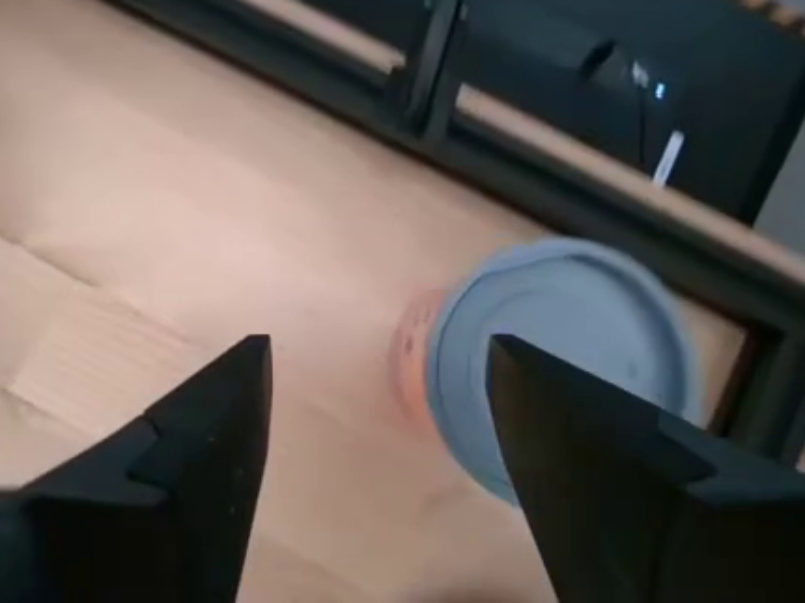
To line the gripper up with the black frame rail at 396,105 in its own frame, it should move 1 cm right and 3 cm up.
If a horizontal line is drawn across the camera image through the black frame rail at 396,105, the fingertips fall below it.
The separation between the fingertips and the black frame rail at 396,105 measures 13 cm.
